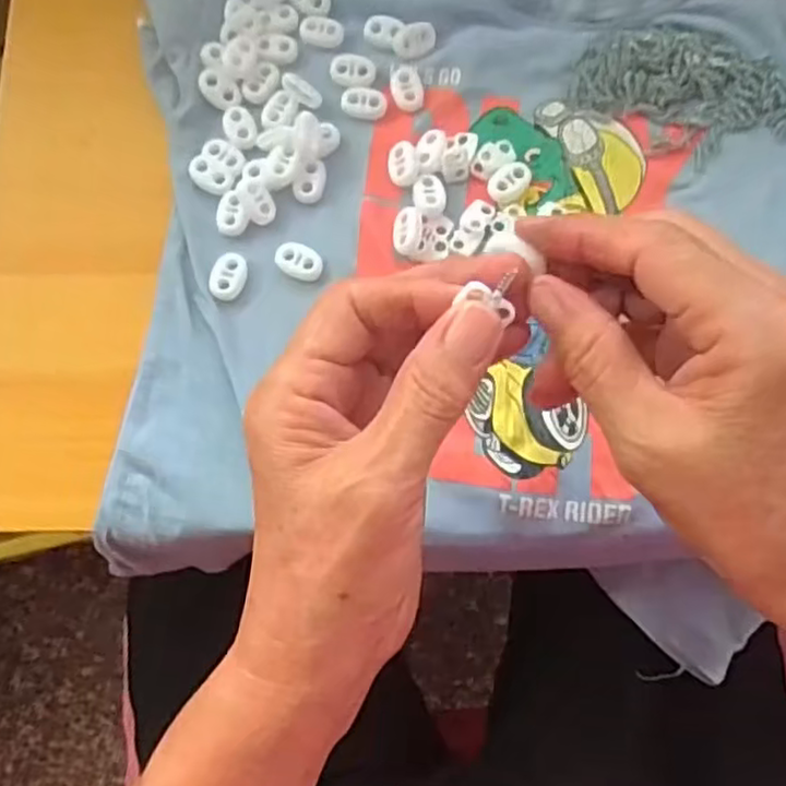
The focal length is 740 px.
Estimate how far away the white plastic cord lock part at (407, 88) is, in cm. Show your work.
Endpoints: (406, 65), (407, 112)
Actual span ≈ 2.3 cm
Apparent span = √((407 - 406)² + (112 - 65)²) = 47 px
Distance from the camera = focal length · actual span / apparent span = 740 · 2.3 / 47 = 36.2 cm
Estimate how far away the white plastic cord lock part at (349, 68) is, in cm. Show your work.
Endpoints: (329, 70), (376, 70)
Actual span ≈ 2.3 cm
Apparent span = 376 - 329 = 47 px
Distance from the camera = focal length · actual span / apparent span = 740 · 2.3 / 47 = 36.2 cm
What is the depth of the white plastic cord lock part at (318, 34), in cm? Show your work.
Endpoints: (298, 32), (344, 32)
Actual span ≈ 2.3 cm
Apparent span = 344 - 298 = 46 px
Distance from the camera = focal length · actual span / apparent span = 740 · 2.3 / 46 = 37.0 cm
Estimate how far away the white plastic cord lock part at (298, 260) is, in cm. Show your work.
Endpoints: (274, 262), (323, 262)
Actual span ≈ 2.2 cm
Apparent span = 323 - 274 = 49 px
Distance from the camera = focal length · actual span / apparent span = 740 · 2.2 / 49 = 33.2 cm
